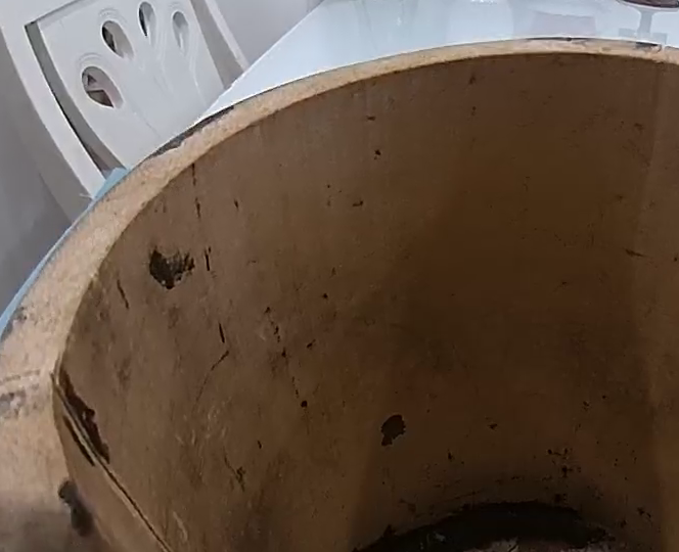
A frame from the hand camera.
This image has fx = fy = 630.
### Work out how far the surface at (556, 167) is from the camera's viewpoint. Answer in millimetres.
86 millimetres

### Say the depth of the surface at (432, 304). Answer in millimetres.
103 millimetres

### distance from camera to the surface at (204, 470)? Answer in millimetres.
82 millimetres

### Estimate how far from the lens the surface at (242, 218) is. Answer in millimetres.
82 millimetres

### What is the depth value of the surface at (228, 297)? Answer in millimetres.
84 millimetres

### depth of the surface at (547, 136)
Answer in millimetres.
83 millimetres

